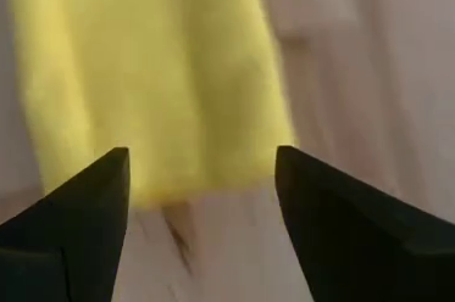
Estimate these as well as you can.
Q1. sideways offset the yellow towel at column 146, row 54 vs gripper
Use millimetres. A rough figure will do.
A1. left by 20

Q2. Robot, how far forward along the gripper's pointing direction is the yellow towel from your fingertips, in millimetres? A rough figure will do. Leave out the unit.
A2. 66

Q3. Homework: given the wrist camera view, must the robot's hand move up or down to point directly at the yellow towel?
A3. up

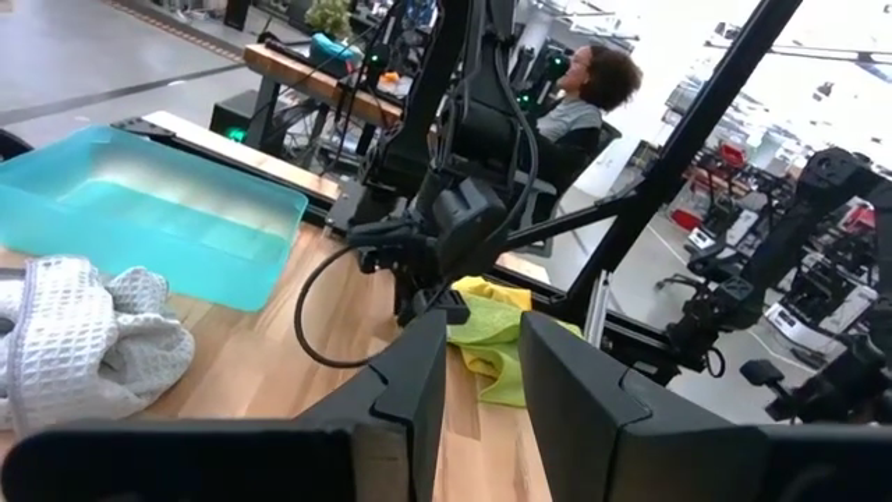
Q4. sideways offset the grey-white microfiber towel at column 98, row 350 vs gripper
Use millimetres. A rough figure will do.
A4. left by 243

Q5. Robot, how far forward along the gripper's pointing direction is the grey-white microfiber towel from your fingertips, in millimetres? A rough figure will do. Leave out the unit.
A5. 159

Q6. Homework: given the wrist camera view, must the robot's hand move up or down to point directly at the grey-white microfiber towel?
A6. down

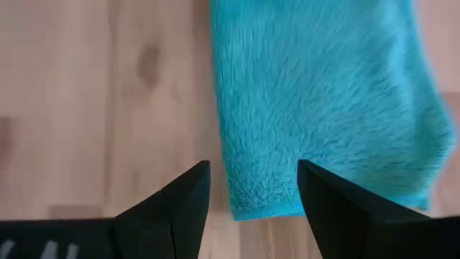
Q7. sideways offset the teal towel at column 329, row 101 vs gripper
Use millimetres. A rough figure will do.
A7. right by 56

Q8. Robot, how far forward along the gripper's pointing direction is the teal towel from your fingertips, in millimetres? A rough figure will do. Leave out the unit.
A8. 64

Q9. Homework: given the wrist camera view, must the robot's hand move up or down to point directly at the teal towel?
A9. up

